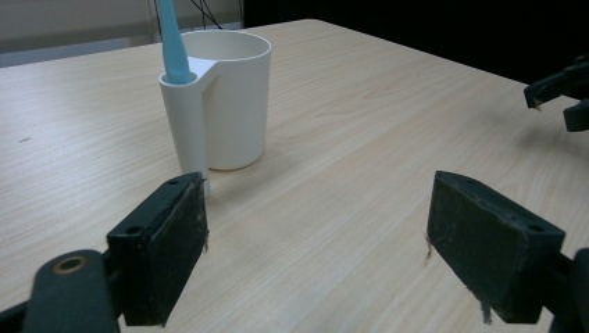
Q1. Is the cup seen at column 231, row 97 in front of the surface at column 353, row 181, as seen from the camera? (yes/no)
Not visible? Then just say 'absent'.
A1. Yes.

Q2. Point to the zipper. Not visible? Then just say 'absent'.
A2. absent

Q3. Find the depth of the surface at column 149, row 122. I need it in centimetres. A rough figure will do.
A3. 31 cm.

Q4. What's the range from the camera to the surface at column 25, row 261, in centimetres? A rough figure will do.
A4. 18 cm.

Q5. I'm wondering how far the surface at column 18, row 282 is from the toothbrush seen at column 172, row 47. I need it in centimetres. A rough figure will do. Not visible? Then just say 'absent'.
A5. 16 cm.

